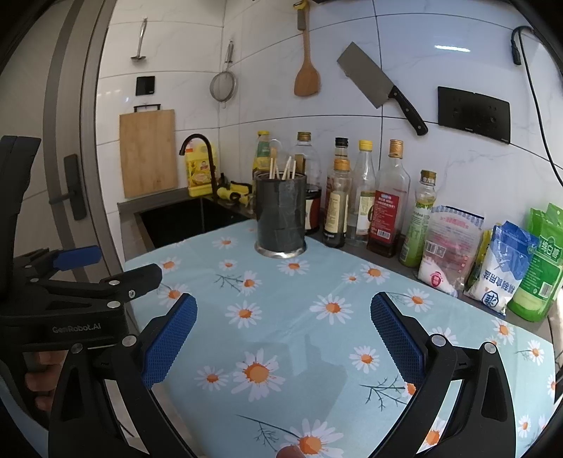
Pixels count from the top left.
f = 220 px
[request] How far into the scene is the point at column 411, row 311, counting from the camera? Measure in m.
[reply] It's about 0.291m away.
[request] What is the distance between the camera and the point at column 367, row 211? Measure in m.
[reply] I'd say 0.459m.
[request] camera-to-point at column 123, row 149 minus camera-to-point at column 261, row 245? Measure in m.
[reply] About 0.189m further away.
[request] Which is closer to where the photo was taken from, the point at column 177, row 125 or the point at column 376, row 227?
[reply] The point at column 376, row 227 is nearer.
[request] What's the length of the vector from the point at column 367, row 211 to the point at column 177, row 125? Measure in m.
[reply] About 0.864m apart.
[request] Estimate depth: the point at column 362, row 181. Measure in m.
[reply] Roughly 0.444m.
